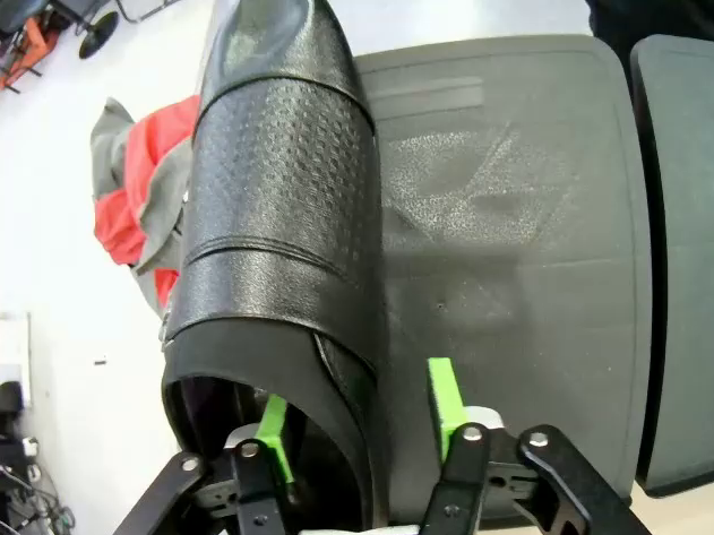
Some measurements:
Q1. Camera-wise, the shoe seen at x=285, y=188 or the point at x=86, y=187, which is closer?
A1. The shoe seen at x=285, y=188 is nearer.

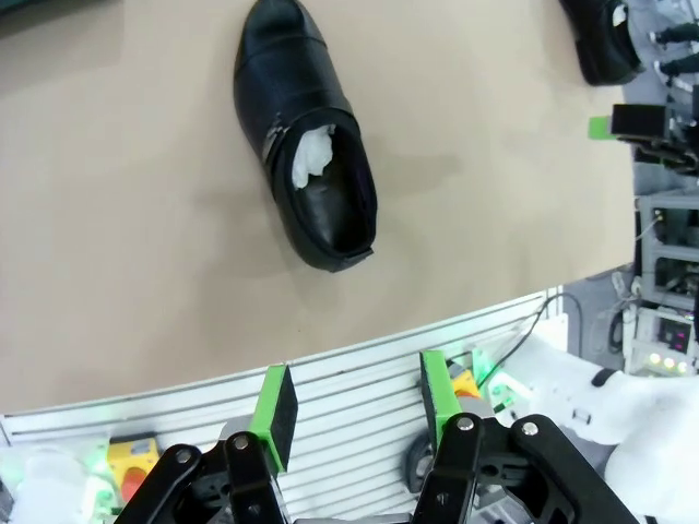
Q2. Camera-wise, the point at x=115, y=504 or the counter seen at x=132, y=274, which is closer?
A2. The counter seen at x=132, y=274 is nearer.

